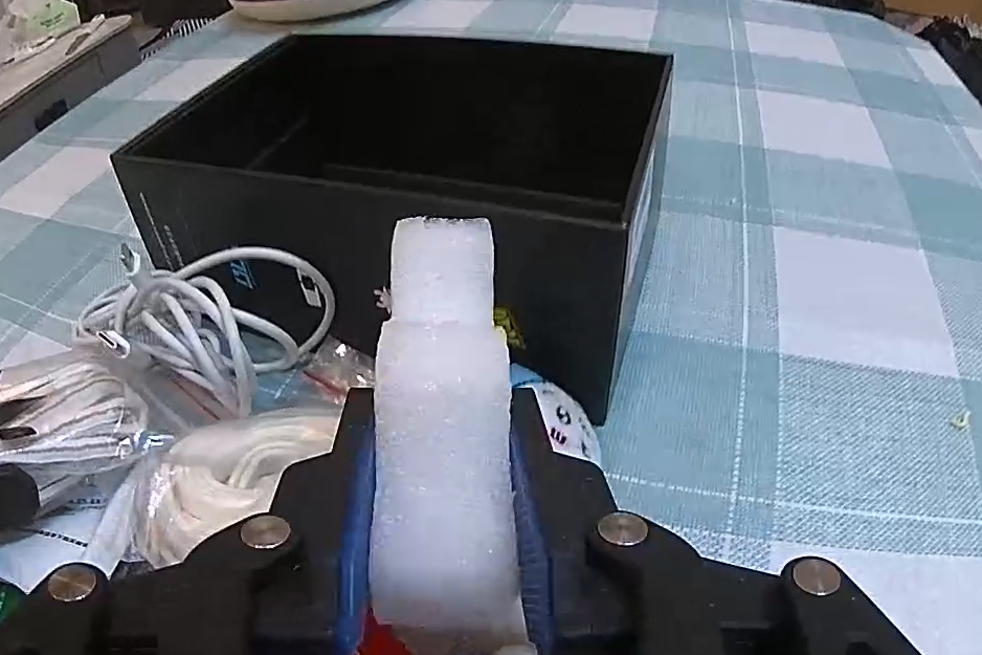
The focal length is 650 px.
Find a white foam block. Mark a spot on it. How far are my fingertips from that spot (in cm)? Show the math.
Where the fingertips would meet: at (445, 430), depth ≈ 12.9 cm
White foam block: at (440, 257), depth ≈ 14.1 cm
Ahead = object depth - fingertip depth = 14.1 - 12.9 = 1.2 cm
Right of the fingertips ≈ -0.1 cm
Down from the fingertips ≈ -3.5 cm
Straight-line distance = √(ahead² + right² + down²) = √(1.2² + (-0.1)² + (-3.5)²) = 3.7 cm
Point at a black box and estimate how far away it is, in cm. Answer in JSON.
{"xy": [317, 144], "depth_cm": 31.5}
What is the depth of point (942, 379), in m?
0.175
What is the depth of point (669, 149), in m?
0.313
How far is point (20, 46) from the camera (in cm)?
104.2
